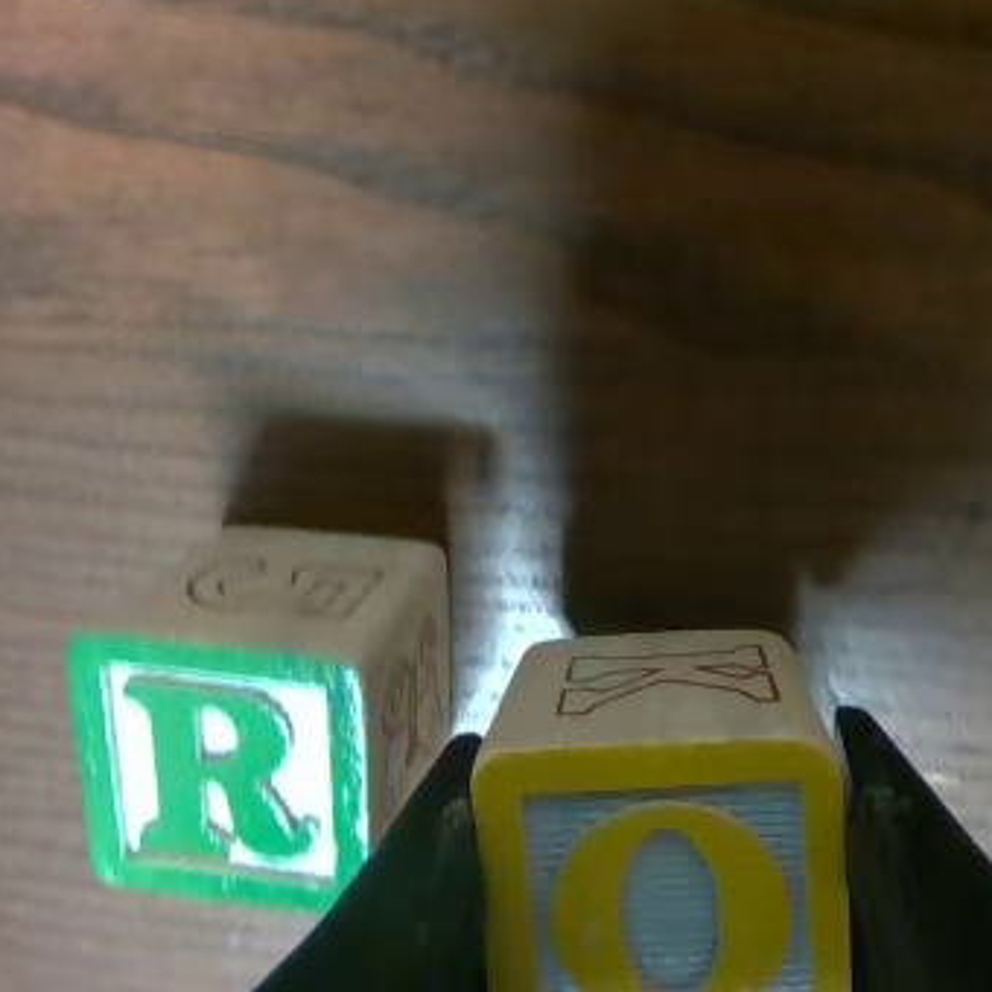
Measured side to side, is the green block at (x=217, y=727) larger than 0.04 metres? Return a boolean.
false
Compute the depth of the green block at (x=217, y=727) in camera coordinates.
About 0.091 metres.
